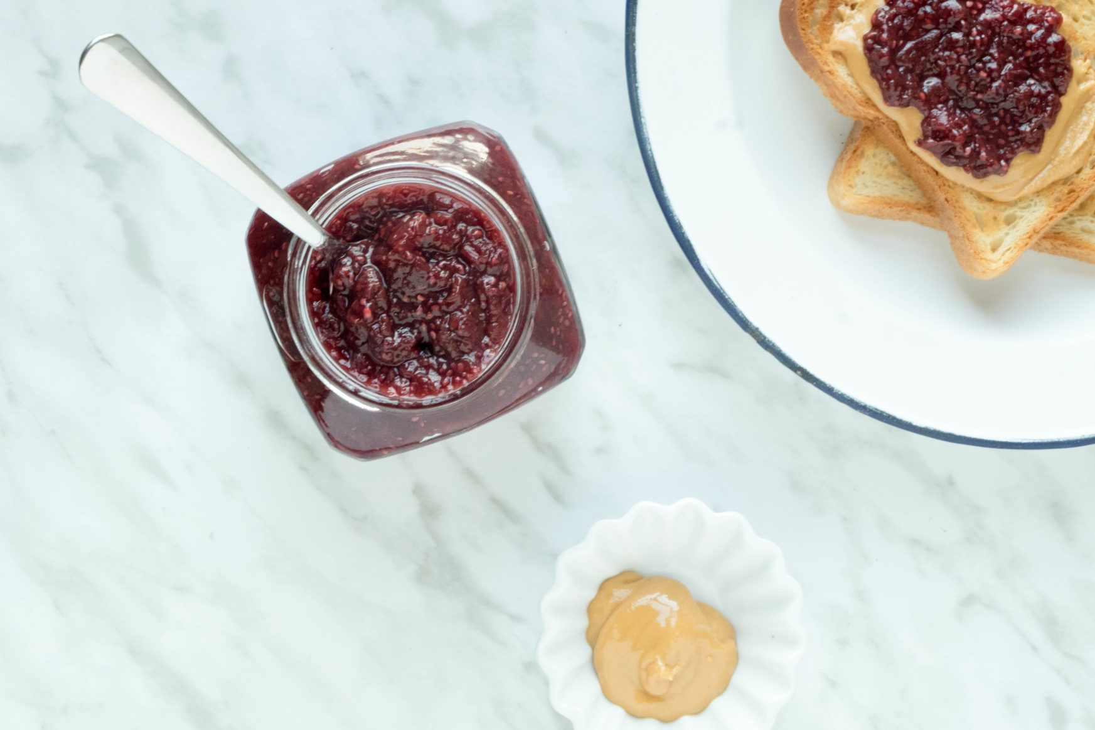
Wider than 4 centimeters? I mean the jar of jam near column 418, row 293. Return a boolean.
true
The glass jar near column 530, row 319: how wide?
9.6 centimeters
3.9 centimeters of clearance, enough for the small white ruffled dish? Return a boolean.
false
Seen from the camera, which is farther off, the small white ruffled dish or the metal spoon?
the small white ruffled dish
